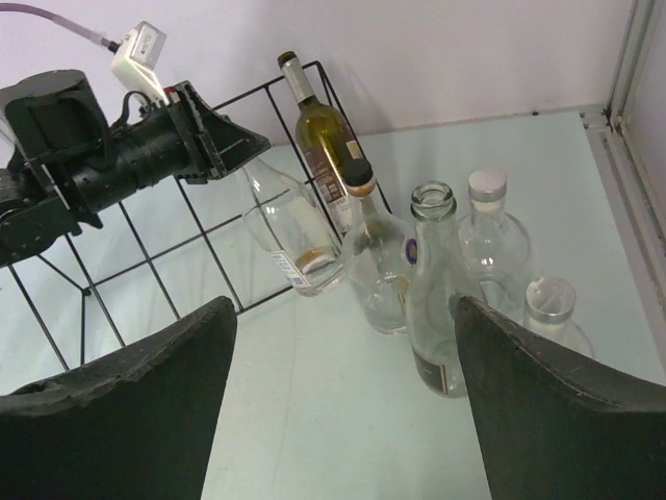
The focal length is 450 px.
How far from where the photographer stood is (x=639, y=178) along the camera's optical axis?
658 mm

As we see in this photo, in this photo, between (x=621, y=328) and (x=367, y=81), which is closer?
(x=621, y=328)

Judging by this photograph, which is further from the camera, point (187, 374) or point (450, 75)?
point (450, 75)

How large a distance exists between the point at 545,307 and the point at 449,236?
83mm

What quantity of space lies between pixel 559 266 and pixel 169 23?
714mm

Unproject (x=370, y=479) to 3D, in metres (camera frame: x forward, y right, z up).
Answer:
(0.483, 0.041, -0.249)

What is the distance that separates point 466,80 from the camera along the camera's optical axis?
763mm

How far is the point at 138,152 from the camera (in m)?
0.42

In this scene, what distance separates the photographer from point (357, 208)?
439 mm

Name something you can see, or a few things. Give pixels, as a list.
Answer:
- clear bottle (283,220)

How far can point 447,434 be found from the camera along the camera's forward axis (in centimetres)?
48.9

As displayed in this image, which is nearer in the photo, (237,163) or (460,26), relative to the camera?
(237,163)

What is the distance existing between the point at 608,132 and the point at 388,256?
51.8cm

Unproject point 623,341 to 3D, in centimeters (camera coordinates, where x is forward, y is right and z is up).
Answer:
(50.0, 33.3, -10.4)

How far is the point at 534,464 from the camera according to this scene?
0.08 meters

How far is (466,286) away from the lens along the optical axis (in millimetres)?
373

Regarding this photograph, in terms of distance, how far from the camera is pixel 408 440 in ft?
1.63

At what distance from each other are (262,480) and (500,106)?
706mm
